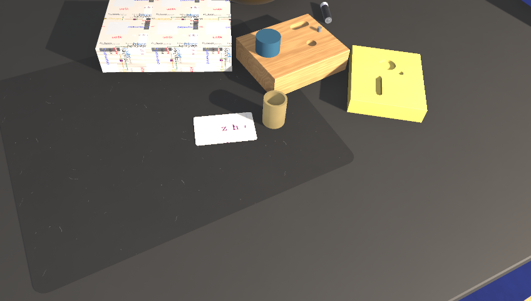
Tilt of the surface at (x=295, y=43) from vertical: 90 degrees
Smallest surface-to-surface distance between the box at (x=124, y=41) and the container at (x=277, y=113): 0.11 m
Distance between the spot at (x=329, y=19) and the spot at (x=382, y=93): 0.22 m
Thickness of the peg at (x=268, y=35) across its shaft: 0.04 m
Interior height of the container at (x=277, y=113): 0.04 m
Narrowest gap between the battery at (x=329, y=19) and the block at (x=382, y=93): 0.10 m
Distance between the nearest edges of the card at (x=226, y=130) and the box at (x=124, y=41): 0.09 m
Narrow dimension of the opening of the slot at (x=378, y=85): 0.01 m
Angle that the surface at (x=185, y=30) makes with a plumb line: 90 degrees
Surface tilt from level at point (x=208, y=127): 0 degrees
